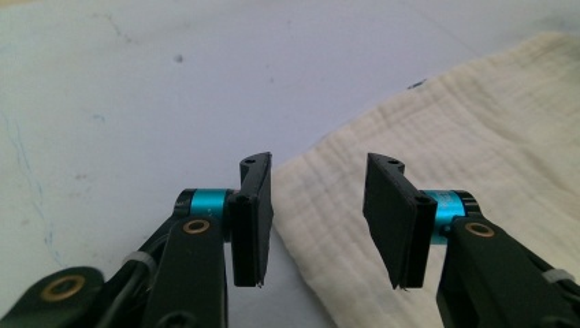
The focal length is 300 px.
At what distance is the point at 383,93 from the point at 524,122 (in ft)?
0.306

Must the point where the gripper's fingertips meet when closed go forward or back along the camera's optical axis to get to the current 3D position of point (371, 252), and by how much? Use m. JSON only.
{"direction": "forward", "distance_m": 0.020}

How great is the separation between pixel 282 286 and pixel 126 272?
7.3 centimetres

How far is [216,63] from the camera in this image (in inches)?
7.25

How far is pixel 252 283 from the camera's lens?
7.7cm

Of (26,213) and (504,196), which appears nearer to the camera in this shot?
(26,213)

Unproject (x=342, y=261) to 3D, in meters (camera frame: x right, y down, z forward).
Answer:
(0.023, 0.043, 0.130)

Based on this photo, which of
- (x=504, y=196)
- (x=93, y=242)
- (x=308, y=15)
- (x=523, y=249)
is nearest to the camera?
(x=523, y=249)

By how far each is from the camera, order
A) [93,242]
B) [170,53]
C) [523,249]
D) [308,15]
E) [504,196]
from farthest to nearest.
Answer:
[308,15], [170,53], [504,196], [93,242], [523,249]

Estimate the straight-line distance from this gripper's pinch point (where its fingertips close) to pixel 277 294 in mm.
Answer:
48

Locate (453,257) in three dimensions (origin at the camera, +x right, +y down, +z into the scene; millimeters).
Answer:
(38, 22, 68)

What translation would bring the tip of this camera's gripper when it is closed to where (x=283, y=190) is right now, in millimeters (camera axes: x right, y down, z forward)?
(-13, 5, 31)

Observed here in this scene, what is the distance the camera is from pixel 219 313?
4.7cm

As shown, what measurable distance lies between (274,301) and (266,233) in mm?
49

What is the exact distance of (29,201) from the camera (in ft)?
0.418

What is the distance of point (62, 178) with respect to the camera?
0.442 ft

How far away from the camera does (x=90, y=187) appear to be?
0.439ft

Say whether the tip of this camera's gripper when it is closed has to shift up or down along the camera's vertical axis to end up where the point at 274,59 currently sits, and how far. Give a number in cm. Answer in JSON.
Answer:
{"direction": "up", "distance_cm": 7.5}

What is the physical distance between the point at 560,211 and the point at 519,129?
0.055 meters

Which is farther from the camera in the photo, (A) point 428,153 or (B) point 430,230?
(A) point 428,153

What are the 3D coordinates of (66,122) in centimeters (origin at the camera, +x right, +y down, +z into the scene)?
(-11.4, -2.1, 15.0)

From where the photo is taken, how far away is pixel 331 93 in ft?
0.598

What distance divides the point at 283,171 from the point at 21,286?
11.3 cm

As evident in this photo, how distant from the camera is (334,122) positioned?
0.171 m

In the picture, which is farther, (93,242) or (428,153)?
(428,153)

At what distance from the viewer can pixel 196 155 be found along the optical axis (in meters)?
0.149

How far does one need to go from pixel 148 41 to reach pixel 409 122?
17.0 centimetres
